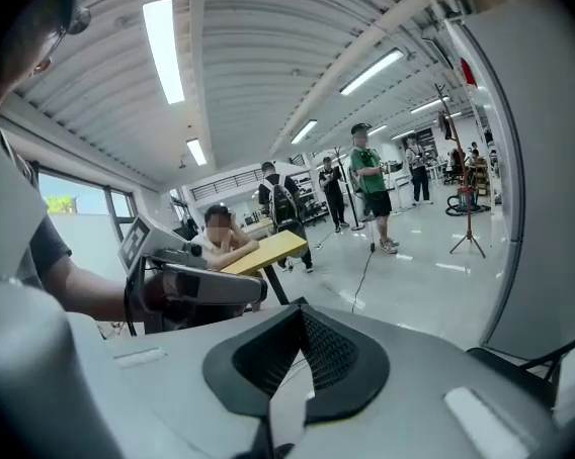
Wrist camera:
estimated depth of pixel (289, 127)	301 centimeters
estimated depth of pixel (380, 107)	282 centimeters
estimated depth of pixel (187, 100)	135 centimeters
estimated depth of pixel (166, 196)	349 centimeters
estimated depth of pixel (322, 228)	364 centimeters
